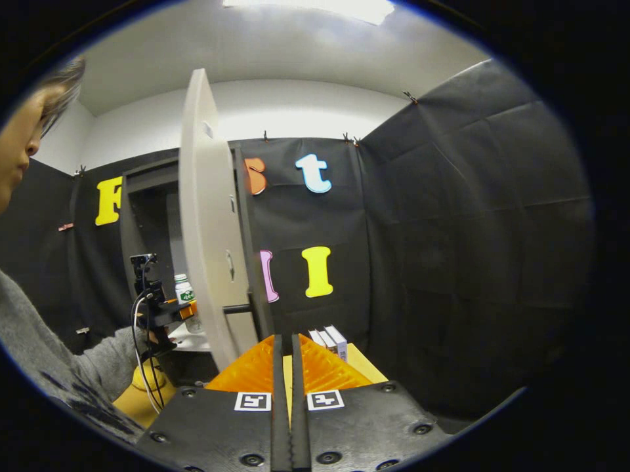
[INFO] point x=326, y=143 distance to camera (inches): 47
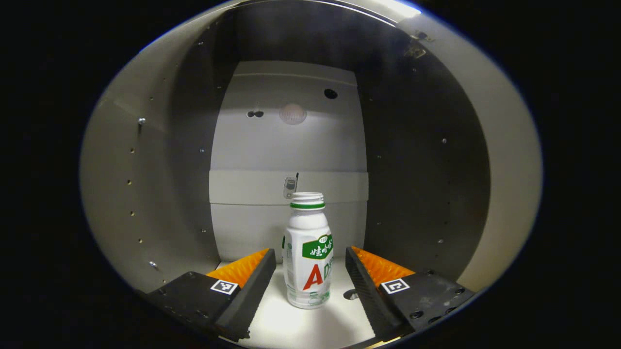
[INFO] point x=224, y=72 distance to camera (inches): 10
